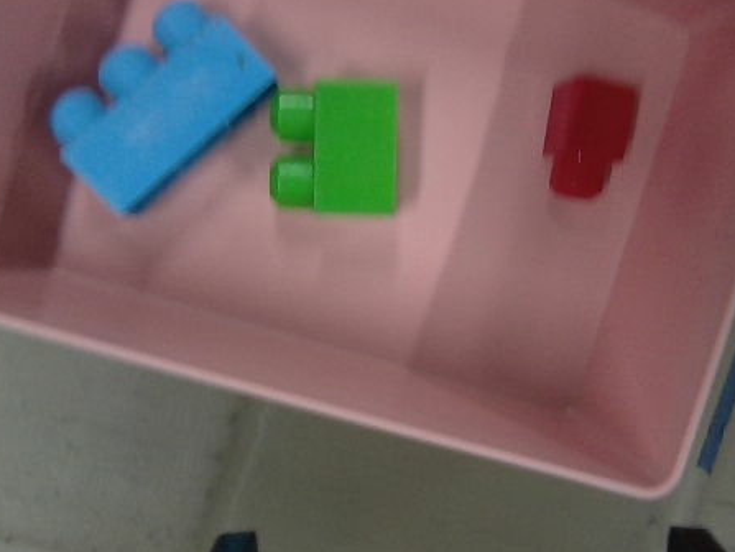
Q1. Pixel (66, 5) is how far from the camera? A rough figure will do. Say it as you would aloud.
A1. Thirty-seven centimetres.

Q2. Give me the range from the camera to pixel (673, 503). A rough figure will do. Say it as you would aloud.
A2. Forty-two centimetres.

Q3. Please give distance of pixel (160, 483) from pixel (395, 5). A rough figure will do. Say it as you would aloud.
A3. Twenty-seven centimetres.

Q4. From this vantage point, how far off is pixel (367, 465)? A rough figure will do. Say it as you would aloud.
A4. Forty centimetres.

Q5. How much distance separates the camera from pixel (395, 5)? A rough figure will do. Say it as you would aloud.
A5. Thirty-eight centimetres.

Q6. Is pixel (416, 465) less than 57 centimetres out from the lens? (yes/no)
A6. Yes.

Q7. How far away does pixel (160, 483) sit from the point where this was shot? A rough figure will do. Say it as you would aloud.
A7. Thirty-nine centimetres.

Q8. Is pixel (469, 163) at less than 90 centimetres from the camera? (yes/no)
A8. Yes.

